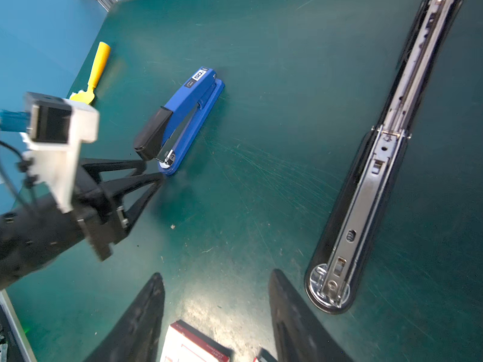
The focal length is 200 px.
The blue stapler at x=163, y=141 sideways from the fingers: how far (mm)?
left: 57

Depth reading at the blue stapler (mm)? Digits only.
246

